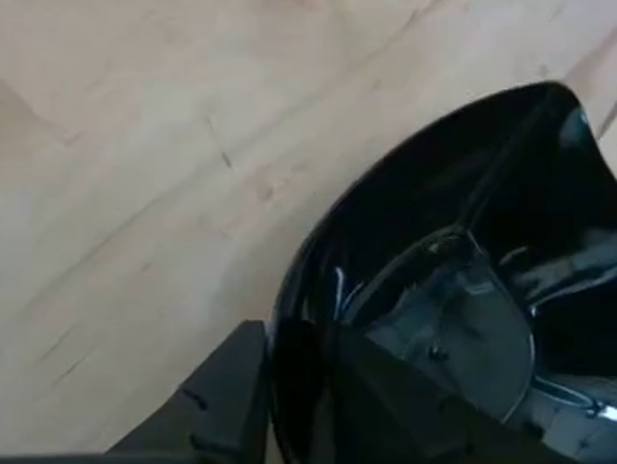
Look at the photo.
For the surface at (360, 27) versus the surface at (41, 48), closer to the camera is the surface at (41, 48).
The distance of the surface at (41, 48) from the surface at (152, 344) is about 0.061 metres.
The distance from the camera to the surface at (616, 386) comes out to 0.123 metres.
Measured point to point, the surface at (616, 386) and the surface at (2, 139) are 0.135 metres apart.
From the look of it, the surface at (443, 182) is 0.118 metres from the camera.
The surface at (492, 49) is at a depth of 0.141 metres.
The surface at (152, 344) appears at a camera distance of 0.101 metres.
